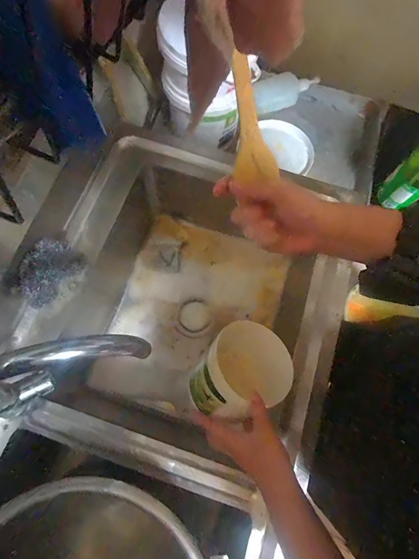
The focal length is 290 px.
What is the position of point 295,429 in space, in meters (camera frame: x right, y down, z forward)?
(0.148, 0.257, 0.499)

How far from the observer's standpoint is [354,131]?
0.83 metres

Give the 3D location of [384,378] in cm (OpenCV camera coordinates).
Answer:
(30.6, 17.2, 50.6)

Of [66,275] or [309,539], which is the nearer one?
[309,539]

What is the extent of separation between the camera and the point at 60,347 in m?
0.26

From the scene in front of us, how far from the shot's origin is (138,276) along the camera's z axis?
2.478 ft

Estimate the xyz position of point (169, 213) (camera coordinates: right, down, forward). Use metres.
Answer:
(-0.109, -0.181, 0.793)

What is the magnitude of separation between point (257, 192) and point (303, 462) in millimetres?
442

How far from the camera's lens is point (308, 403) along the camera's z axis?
0.51 meters

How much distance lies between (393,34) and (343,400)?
940 millimetres

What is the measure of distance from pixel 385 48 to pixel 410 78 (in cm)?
13.0

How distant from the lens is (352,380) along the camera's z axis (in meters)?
0.52

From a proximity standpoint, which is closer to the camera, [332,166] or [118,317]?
[118,317]

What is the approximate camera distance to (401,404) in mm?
486

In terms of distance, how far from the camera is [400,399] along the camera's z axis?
19.24 inches

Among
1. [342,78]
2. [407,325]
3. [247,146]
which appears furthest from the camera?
[342,78]

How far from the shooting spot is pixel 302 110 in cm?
84.0

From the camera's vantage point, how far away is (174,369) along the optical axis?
70.5 cm

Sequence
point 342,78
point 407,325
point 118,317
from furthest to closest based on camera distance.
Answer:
point 342,78 → point 118,317 → point 407,325

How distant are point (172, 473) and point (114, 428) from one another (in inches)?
4.59

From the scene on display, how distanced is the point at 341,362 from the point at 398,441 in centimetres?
14.1

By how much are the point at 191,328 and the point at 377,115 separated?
2.603 ft
